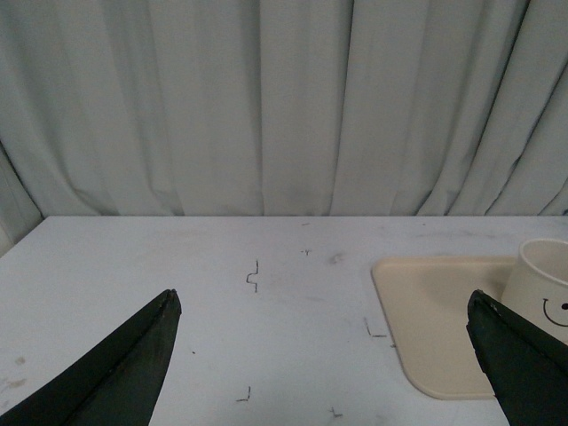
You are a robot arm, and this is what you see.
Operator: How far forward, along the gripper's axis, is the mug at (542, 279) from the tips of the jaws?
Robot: Estimated 19.9 centimeters.
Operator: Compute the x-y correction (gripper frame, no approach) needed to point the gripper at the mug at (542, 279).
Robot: The sideways and vertical offset from the gripper's axis to the mug at (542, 279) is 25.4 centimeters to the right and 16.2 centimeters down.
